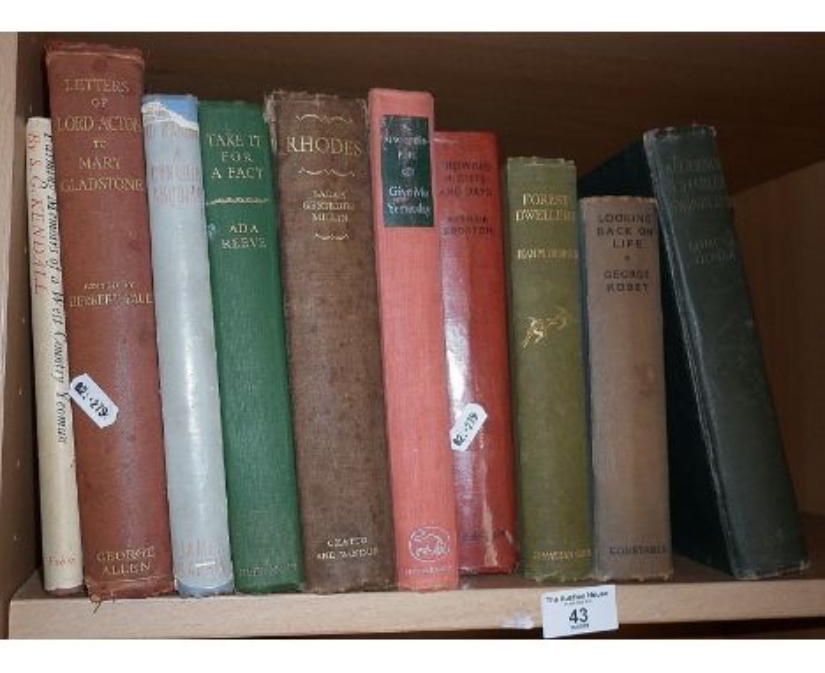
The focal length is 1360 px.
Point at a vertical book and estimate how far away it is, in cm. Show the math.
Location: (110, 318)
Endpoints: (89, 48), (131, 592)
Size in the image = √((131 − 89)² + (592 − 48)²) = 546 px
Physical size ≈ 24.1 cm
Depth = focal length × physical size ÷ size in the image = 1360 × 24.1 ÷ 546 = 60.0 cm
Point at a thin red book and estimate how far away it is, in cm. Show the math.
Location: (411, 340)
Endpoints: (397, 94), (429, 587)
Size in the image = √((429 − 397)² + (587 − 94)²) = 494 px
Physical size ≈ 22.4 cm
Depth = focal length × physical size ÷ size in the image = 1360 × 22.4 ÷ 494 = 61.7 cm
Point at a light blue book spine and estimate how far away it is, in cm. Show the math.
Location: (185, 346)
Endpoints: (168, 96), (203, 592)
Size in the image = √((203 − 168)² + (592 − 96)²) = 497 px
Physical size ≈ 22.2 cm
Depth = focal length × physical size ÷ size in the image = 1360 × 22.2 ÷ 497 = 60.7 cm
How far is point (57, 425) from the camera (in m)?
0.60
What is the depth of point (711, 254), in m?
0.65
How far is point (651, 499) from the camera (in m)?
0.64
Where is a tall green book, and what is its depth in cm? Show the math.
Location: (251, 347)
Endpoints: (230, 104), (268, 591)
Size in the image = √((268 − 230)² + (591 − 104)²) = 488 px
Physical size ≈ 21.8 cm
Depth = focal length × physical size ÷ size in the image = 1360 × 21.8 ÷ 488 = 60.8 cm
